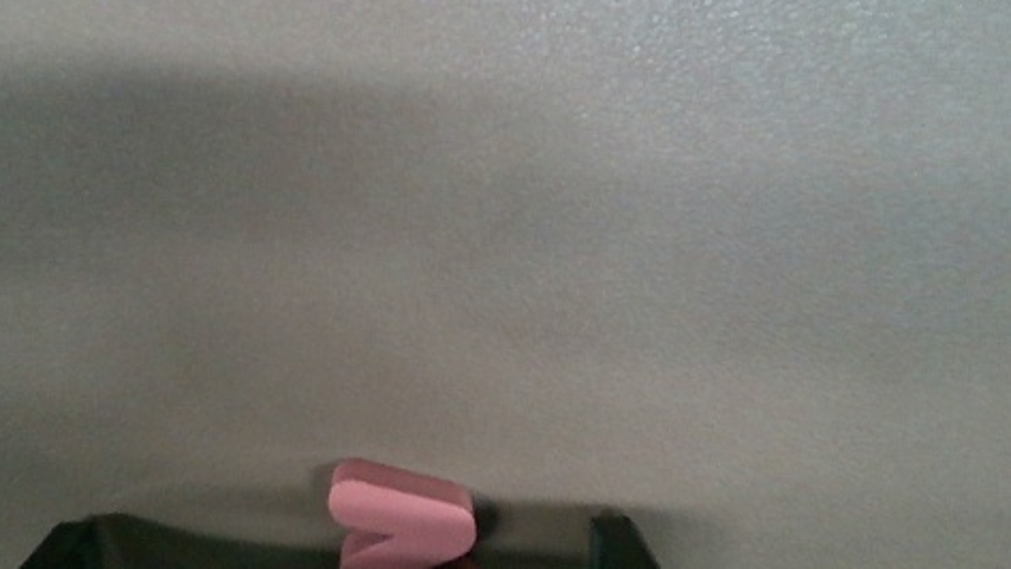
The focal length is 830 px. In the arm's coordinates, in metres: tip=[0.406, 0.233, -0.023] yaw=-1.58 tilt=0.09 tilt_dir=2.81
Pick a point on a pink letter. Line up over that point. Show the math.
Pink letter: pixel (400, 516)
Where the gripper would land: (347, 531)
Error right in the picture ≈ 0.012 m
Error up in the picture ≈ 0.016 m
Picture right, in the arm's axes = (cos(yaw), sin(yaw)) = (cos(-1.58), sin(-1.58)) = (-0.009, -1.000)
Picture up, in the arm's axes = (-sin(yaw), cos(yaw)) = (1.000, -0.009)
Move = error right * picture right + error up * picture up = 0.012 * (-0.009, -1.000) + 0.016 * (1.000, -0.009) = (0.016, -0.012) m
New position = tip + move = (0.406, 0.233) + (0.016, -0.012) = (0.422, 0.221) m
Length of the move = sqrt(0.016^2 + (-0.012)^2) = 0.02000 m
Lined up before moving (within 0.02 m)? 0.02000 >= 0.02, so no
